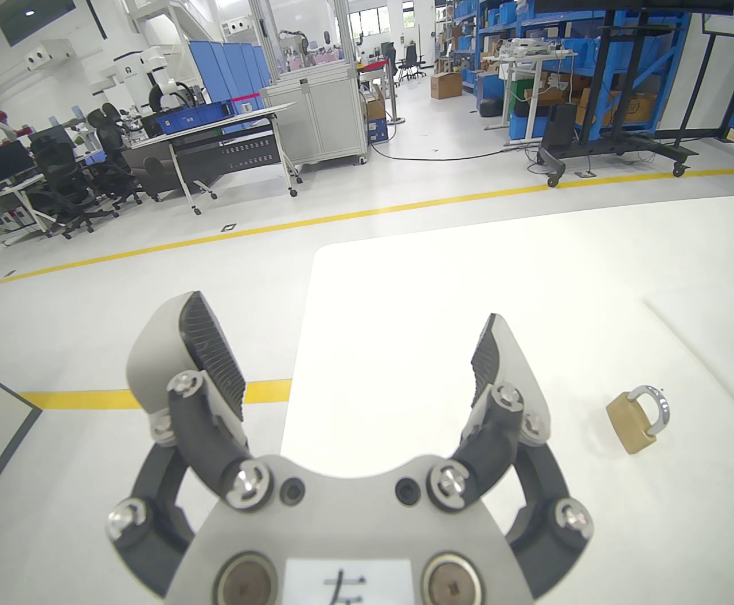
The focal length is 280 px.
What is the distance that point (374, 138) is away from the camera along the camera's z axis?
11.007 ft

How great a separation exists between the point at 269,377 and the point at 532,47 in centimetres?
337.4

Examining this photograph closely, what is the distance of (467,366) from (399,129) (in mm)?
4089

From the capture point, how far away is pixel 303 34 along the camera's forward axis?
2.344 metres

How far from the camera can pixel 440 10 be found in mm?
5479

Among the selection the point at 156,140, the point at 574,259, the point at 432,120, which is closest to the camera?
the point at 574,259

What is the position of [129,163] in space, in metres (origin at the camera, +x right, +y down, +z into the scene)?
(-2.569, -1.575, 2.946)

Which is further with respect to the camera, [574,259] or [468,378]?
[574,259]

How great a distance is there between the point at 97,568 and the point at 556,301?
1.430 meters

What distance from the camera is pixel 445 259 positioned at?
1.447 feet

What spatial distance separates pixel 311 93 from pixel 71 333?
8.918 ft

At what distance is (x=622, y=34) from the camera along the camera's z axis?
1553 mm

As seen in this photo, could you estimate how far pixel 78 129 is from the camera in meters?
3.264

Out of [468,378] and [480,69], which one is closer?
[468,378]

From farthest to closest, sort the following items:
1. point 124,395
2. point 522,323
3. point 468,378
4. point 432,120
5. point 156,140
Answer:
point 432,120 > point 156,140 > point 124,395 > point 522,323 > point 468,378

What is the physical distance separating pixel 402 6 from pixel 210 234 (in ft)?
21.858

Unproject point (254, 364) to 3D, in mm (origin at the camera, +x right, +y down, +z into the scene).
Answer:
(-465, 278, 1238)

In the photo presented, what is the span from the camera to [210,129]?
2.317 metres

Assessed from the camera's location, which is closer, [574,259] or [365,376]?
[365,376]

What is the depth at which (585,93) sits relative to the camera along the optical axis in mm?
2173

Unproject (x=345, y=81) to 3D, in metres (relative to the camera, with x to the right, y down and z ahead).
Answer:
(-0.105, -2.034, 2.448)

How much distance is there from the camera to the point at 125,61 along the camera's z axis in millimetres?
2681

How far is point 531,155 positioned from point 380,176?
1.358 metres
